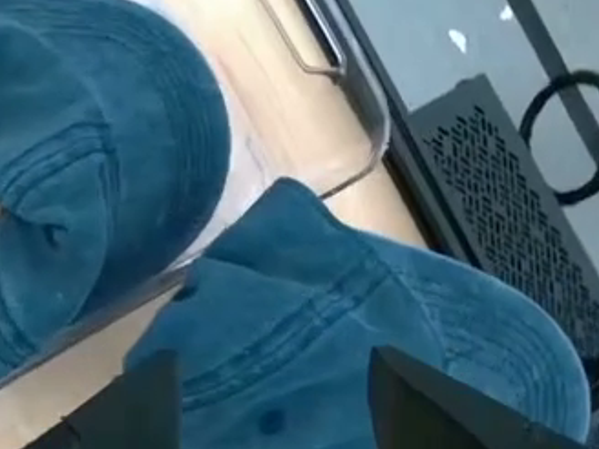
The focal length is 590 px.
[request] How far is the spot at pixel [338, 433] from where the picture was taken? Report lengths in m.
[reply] 0.220
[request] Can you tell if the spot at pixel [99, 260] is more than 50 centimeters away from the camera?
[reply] no
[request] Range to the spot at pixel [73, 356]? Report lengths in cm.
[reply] 29.4
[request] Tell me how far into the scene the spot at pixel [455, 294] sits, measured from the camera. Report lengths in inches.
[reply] 10.2
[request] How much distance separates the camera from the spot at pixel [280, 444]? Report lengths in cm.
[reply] 21.8
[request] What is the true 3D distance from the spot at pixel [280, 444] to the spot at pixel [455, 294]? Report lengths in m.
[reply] 0.098
